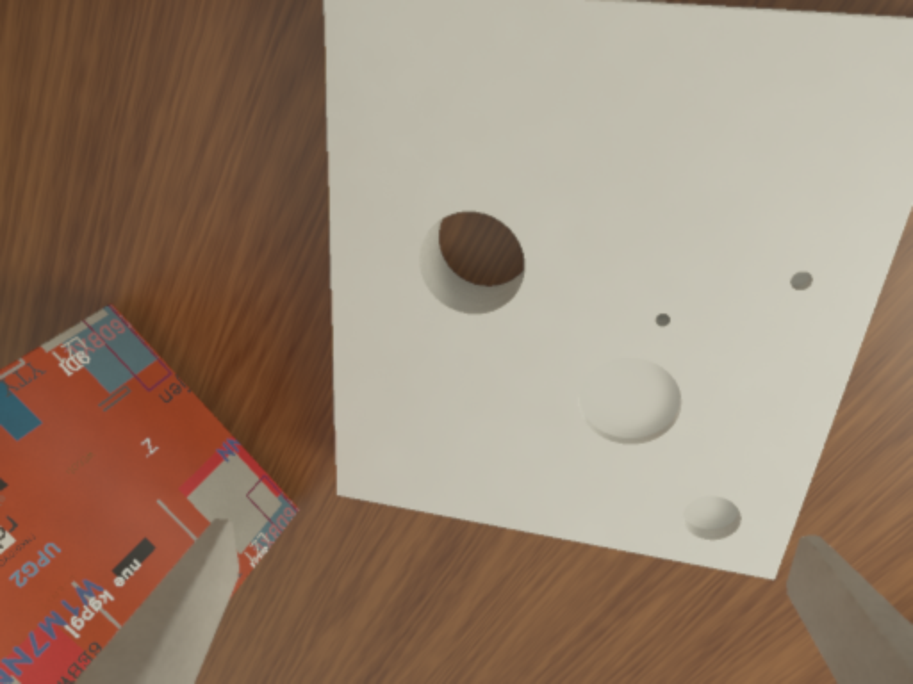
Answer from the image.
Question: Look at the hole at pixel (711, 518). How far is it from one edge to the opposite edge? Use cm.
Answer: 1.9 cm.

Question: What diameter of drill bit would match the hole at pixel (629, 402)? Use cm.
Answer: 3.2 cm.

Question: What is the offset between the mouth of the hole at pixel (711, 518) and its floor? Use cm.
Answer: 0.5 cm.

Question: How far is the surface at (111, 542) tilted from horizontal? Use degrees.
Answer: 78 deg.

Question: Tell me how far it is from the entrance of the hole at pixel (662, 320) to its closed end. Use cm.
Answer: 0.6 cm.

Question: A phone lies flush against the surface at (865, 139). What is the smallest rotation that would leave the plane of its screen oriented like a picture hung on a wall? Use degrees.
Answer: 90 deg.

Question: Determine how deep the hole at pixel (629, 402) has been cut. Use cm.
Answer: 0.4 cm.

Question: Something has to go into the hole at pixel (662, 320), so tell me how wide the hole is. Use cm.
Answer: 0.4 cm.

